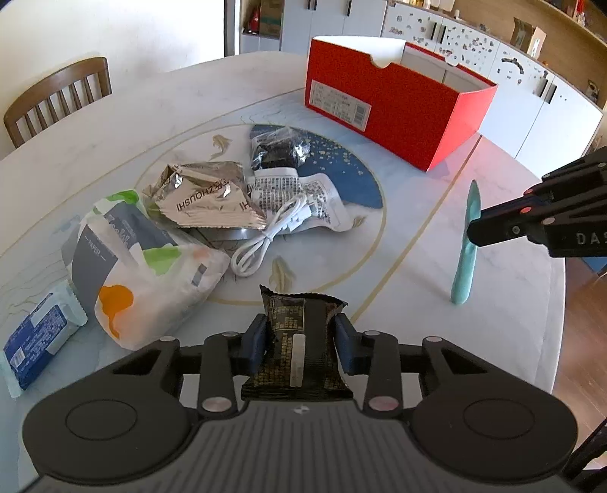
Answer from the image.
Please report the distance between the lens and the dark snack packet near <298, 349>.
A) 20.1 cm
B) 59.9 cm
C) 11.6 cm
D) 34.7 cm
C
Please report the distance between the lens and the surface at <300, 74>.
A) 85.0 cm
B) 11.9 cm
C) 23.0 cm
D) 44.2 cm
D
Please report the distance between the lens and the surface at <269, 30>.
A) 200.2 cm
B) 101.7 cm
A
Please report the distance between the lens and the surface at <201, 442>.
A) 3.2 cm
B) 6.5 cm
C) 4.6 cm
C
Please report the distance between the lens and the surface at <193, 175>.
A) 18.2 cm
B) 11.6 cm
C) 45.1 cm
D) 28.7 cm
A
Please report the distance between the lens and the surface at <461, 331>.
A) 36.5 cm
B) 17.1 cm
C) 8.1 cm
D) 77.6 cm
B
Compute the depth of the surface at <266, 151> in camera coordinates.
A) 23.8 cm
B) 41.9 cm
A
